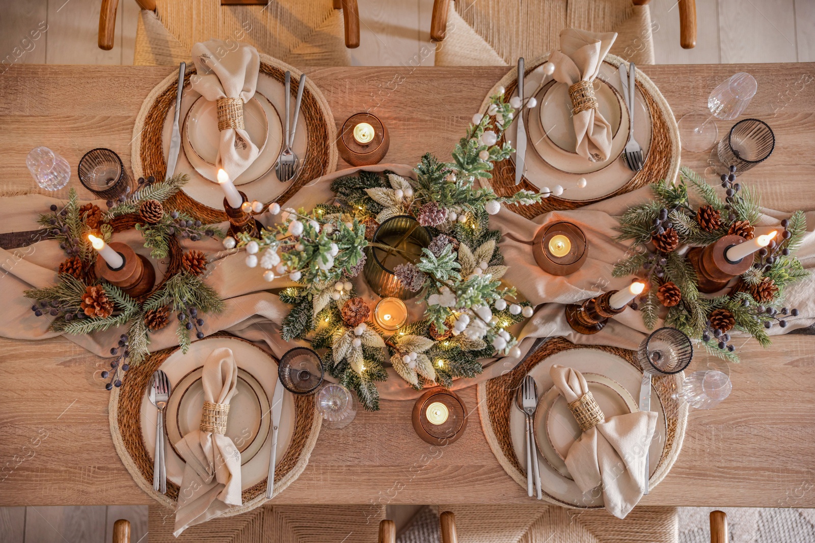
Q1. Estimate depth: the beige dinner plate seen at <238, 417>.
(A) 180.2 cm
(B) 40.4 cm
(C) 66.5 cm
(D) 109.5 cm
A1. D

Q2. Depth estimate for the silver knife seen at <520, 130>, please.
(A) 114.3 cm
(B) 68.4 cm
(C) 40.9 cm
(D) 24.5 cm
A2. A

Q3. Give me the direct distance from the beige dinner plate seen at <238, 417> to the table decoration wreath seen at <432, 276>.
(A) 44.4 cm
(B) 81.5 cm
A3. A

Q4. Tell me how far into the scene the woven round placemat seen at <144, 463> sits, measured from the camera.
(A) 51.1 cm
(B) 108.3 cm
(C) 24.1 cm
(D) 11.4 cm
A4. B

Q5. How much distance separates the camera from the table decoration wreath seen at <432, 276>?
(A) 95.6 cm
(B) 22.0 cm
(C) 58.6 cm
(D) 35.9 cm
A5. A

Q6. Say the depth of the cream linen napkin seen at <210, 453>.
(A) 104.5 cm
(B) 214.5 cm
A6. A

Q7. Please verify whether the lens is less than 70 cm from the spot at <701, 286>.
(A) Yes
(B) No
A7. B

